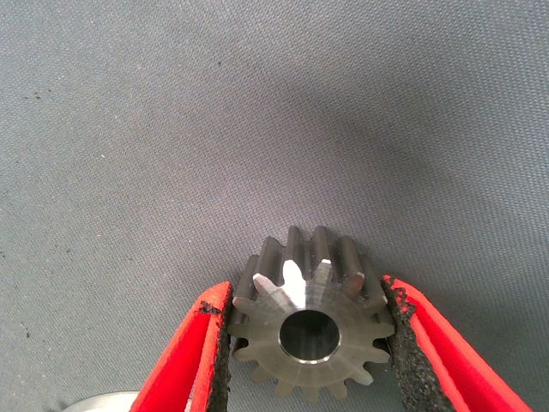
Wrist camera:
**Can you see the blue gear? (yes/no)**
no

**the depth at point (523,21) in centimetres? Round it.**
approx. 8 cm

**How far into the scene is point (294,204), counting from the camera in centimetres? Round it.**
approx. 10 cm

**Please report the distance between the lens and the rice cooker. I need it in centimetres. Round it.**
not in frame

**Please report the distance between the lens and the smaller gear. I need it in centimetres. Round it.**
approx. 9 cm

